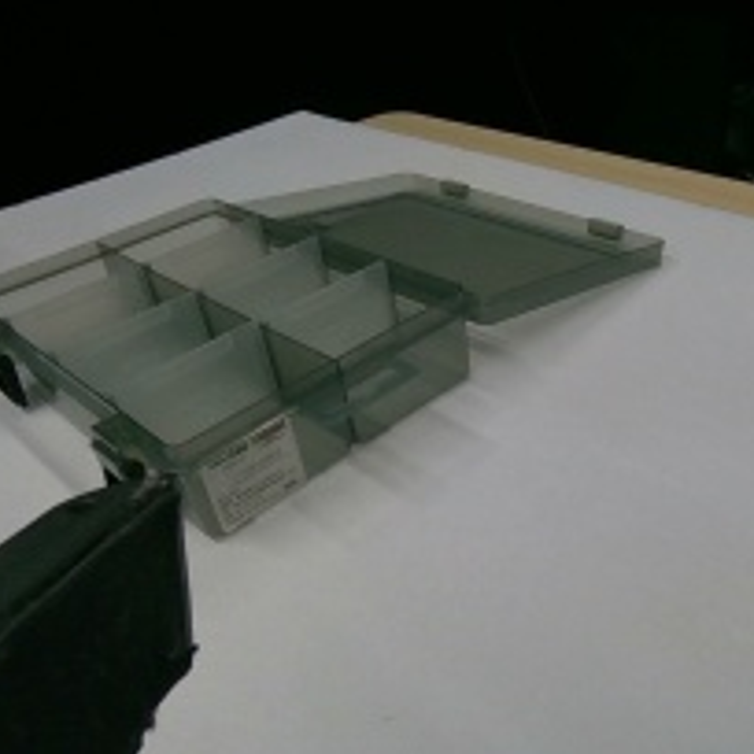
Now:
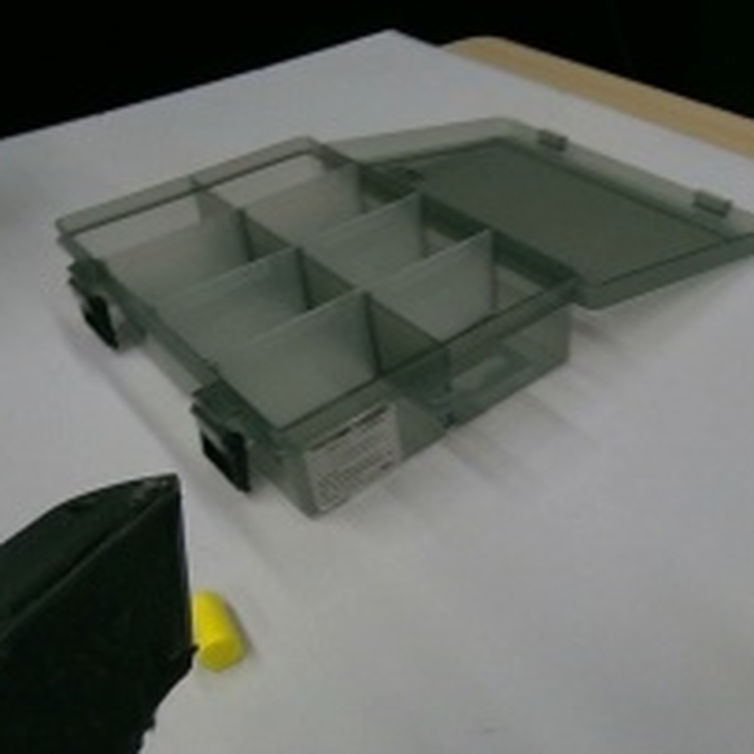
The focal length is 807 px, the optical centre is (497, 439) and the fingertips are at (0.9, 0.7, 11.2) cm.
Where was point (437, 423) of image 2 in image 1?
[339, 440]
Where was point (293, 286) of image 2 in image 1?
[197, 328]
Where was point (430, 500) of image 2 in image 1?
[336, 514]
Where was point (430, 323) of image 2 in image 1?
[325, 344]
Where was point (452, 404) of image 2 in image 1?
[346, 413]
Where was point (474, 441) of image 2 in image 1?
[379, 457]
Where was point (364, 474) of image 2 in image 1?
[267, 493]
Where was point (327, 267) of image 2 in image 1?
[227, 306]
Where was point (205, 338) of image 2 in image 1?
[104, 378]
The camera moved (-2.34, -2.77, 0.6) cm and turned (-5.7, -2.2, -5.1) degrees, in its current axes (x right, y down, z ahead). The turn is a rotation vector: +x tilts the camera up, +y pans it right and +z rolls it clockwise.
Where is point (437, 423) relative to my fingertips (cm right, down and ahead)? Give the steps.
In image 1: (339, 440)
Lens distortion: small
Without the rotation = (339, 440) rotated by (5.7, 2.2, 5.1) degrees = (374, 347)
Parallax in y = 347 − 423 = -76 px
Pixels from centre = 347 − 439 = -92 px
Depth = (focal length × move down − pixels from centre × move ahead) / parallax = (807 × (-2.77) − (-92) × 0.6) / (-76) = (-2235.39 − (-55.2)) / (-76) = -2180.19 / (-76) = 28.7 cm
Right of the camera = (x − centre x) × depth / focal length = (437 − 497) × 28.7 / 807 = -2.1 cm
Down from the camera = (y − centre y) × depth / focal length = (423 − 439) × 28.7 / 807 = -0.6 cm
From the fingertips = (right, down, depth) − fingertips = (-2.1, -0.6, 28.7) − (0.9, 0.7, 11.2) = (-3.0, -1.3, 17.5) cm
If I closed now, would that point be between the fingertips? no
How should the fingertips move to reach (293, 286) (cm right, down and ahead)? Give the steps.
In image 1: (197, 328)
Lens distortion: small
Without the rotation = (197, 328) rotated by (5.7, 2.2, 5.1) degrees = (241, 222)
Parallax in y = 222 − 286 = -64 px
Pixels from centre = 222 − 439 = -217 px
Depth = (focal length × move down − pixels from centre × move ahead) / parallax = (807 × (-2.77) − (-217) × 0.6) / (-64) = (-2235.39 − (-130.2)) / (-64) = -2105.19 / (-64) = 32.9 cm
Right of the camera = (x − centre x) × depth / focal length = (293 − 497) × 32.9 / 807 = -8.3 cm
Down from the camera = (y − centre y) × depth / focal length = (286 − 439) × 32.9 / 807 = -6.2 cm
From the fingertips = (right, down, depth) − fingertips = (-8.3, -6.2, 32.9) − (0.9, 0.7, 11.2) = (-9.2, -6.9, 21.7) cm
If I closed now, would that point be between the fingertips? no
